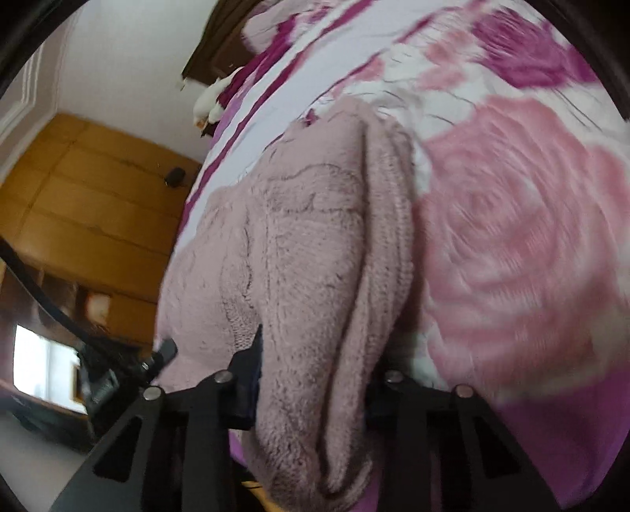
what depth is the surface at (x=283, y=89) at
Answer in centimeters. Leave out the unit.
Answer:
31.5
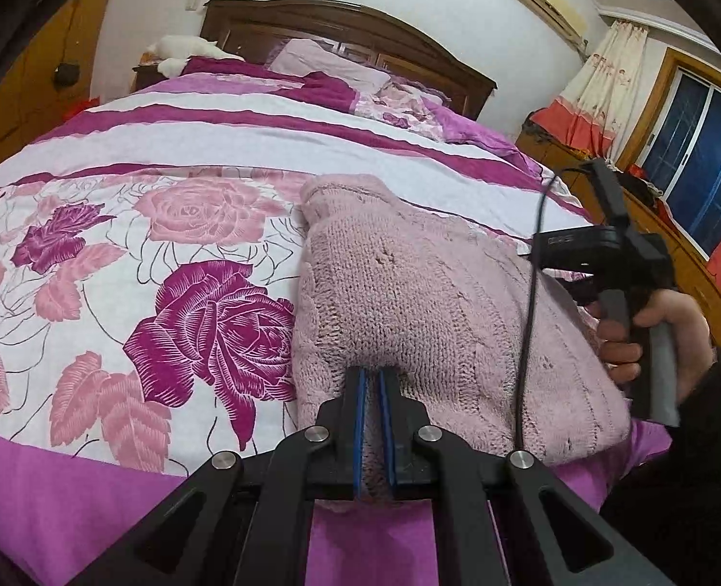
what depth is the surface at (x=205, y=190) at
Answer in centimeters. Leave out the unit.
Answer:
21.9
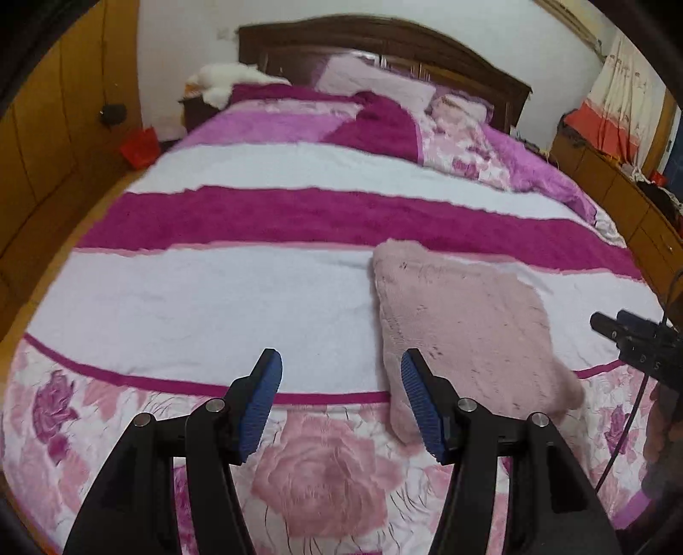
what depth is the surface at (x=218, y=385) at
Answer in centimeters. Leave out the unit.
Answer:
21.8
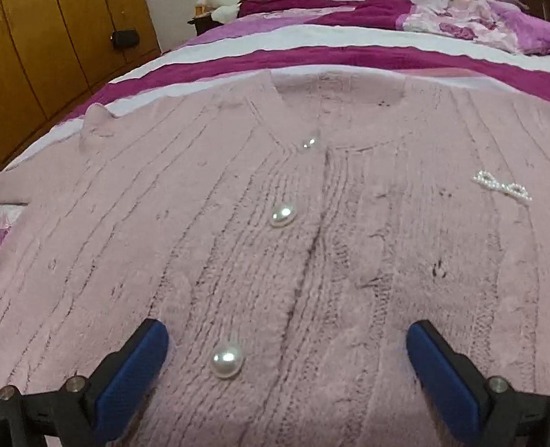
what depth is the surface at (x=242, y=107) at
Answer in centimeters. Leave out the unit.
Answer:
24.6
